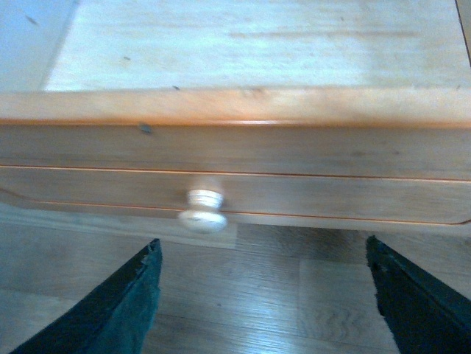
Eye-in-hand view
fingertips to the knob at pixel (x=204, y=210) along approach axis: 44 mm
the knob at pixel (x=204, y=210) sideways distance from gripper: left by 24 mm
